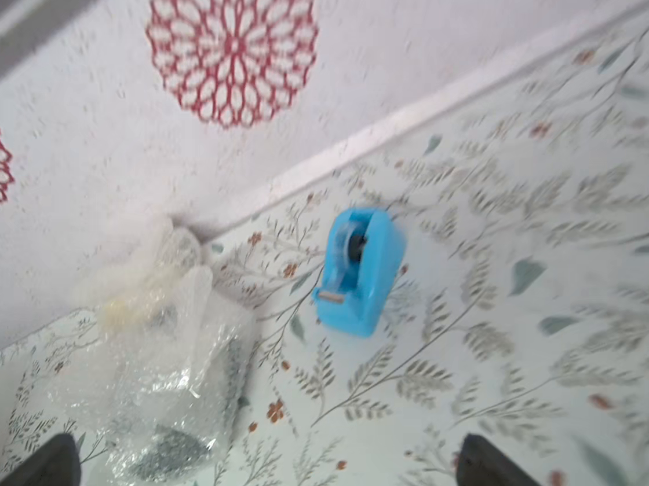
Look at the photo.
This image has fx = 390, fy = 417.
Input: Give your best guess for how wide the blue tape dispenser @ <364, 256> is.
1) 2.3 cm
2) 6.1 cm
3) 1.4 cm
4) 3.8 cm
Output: 2
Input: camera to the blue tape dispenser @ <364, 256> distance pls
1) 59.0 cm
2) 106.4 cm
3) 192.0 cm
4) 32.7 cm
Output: 4
